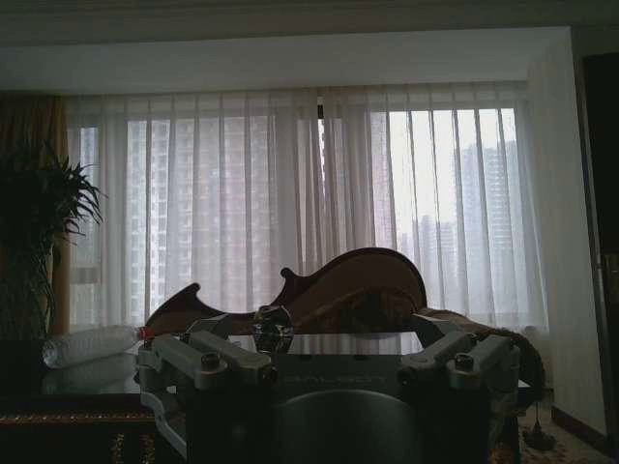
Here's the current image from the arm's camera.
(1) Depth estimate for the spot at (x=63, y=120), please. Tell me briefly.
Solution: Approximately 2.81m.
(2) What depth would a depth sensor at the camera report for the bottle located at (x=92, y=345)? Tell me briefly.
Solution: 0.79m from the camera.
(3) Find the distance between the spot at (x=63, y=120) and the bottle located at (x=92, y=345). Tell me briefly.
Solution: My estimate is 2.67m.
(4) Estimate depth: the spot at (x=308, y=220). Tell me briefly.
Solution: 2.82m from the camera.
(5) Let me know the depth of the spot at (x=126, y=228). Tell me briefly.
Solution: 2.83m, roughly.
(6) Estimate the distance from the camera to the spot at (x=276, y=267). Tell me briefly.
Solution: About 2.77m from the camera.
(7) When you look at this picture and think about how far things are from the camera, which would you say is nearer, the spot at (x=593, y=414) or the spot at (x=325, y=150)? Tell me briefly.
Solution: Looks like the spot at (x=593, y=414).
(8) Report the depth value at the spot at (x=420, y=74). Tell me briefly.
Solution: 2.57m or so.
